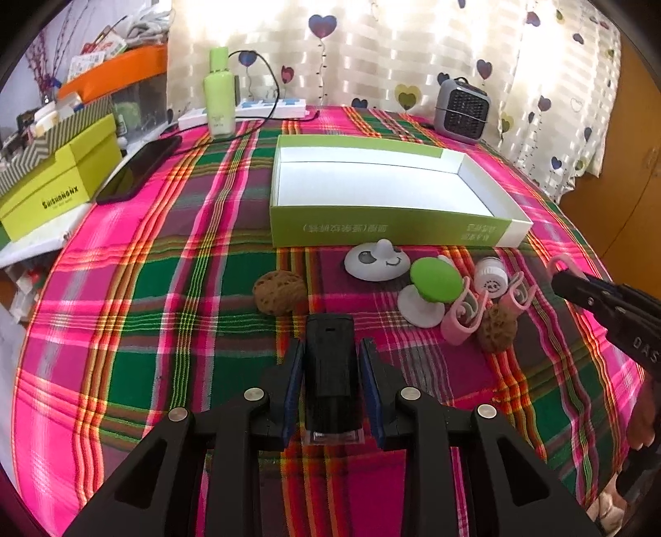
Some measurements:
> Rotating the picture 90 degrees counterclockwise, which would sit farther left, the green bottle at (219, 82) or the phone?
The green bottle.
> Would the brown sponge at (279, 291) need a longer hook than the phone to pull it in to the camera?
No.
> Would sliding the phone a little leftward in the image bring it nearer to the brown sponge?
No.
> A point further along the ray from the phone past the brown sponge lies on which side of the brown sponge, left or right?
Right.
